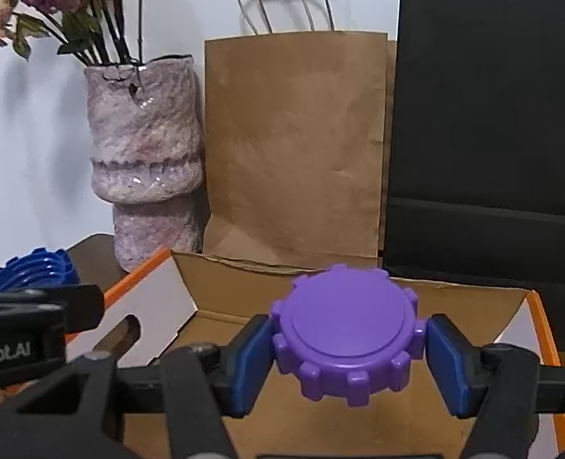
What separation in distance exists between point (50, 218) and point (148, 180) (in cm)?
37.2

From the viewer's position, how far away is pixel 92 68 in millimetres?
453

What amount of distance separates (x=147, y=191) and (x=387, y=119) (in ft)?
0.843

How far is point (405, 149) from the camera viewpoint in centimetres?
38.4

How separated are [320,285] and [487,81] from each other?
273 mm

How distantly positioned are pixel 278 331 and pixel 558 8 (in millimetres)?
330

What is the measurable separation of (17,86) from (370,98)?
60.2 centimetres

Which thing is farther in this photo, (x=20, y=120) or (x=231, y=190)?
(x=20, y=120)

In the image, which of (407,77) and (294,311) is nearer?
(294,311)

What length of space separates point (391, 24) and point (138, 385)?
45.2 centimetres

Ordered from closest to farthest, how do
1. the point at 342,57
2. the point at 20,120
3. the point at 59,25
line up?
the point at 342,57
the point at 59,25
the point at 20,120

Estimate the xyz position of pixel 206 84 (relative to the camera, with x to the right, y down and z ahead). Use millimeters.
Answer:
(-88, -160, 515)

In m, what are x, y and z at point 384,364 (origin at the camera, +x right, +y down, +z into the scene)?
(0.028, 0.039, 0.131)

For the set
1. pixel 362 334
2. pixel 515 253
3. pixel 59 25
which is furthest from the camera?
pixel 59 25

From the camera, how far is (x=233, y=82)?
0.491 m

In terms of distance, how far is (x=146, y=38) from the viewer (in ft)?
1.847

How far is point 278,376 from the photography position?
38.2 cm

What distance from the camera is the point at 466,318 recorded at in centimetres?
37.6

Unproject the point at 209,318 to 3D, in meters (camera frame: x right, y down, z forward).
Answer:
(-0.072, 0.087, 0.460)

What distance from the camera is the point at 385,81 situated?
42.7cm

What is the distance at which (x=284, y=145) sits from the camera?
47.2cm

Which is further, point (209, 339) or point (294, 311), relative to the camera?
point (209, 339)

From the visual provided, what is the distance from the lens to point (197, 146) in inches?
20.79
